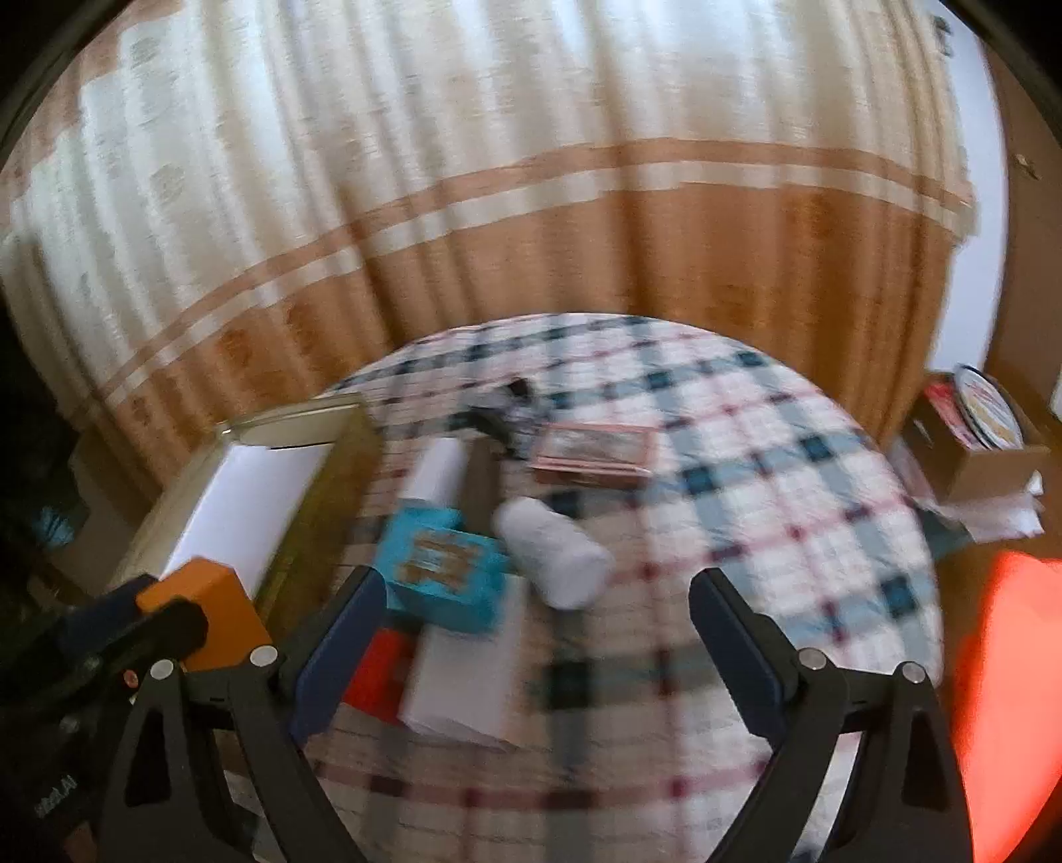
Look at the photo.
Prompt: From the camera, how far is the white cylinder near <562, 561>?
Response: Depth: 17.3 cm.

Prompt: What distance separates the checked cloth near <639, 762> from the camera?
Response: Roughly 12.3 cm from the viewpoint.

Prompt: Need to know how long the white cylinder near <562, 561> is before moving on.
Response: Maybe 6.7 cm.

